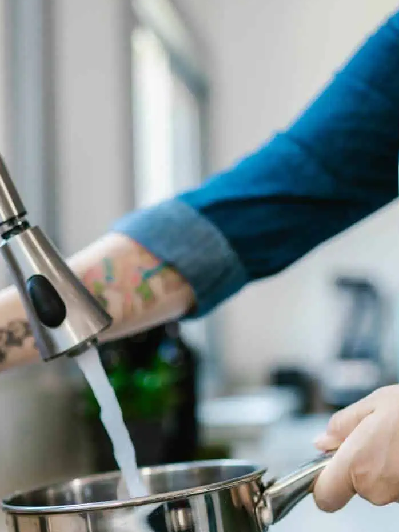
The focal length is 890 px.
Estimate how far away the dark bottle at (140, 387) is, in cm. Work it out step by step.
Endpoints: (144, 332), (143, 466)
True size ≈ 21.3 cm
Size in pixels = √((144 − 143)² + (466 − 332)²) = 134 px
Distance = focal length × true size / size in pixels = 890 × 21.3 / 134 = 141.5 cm
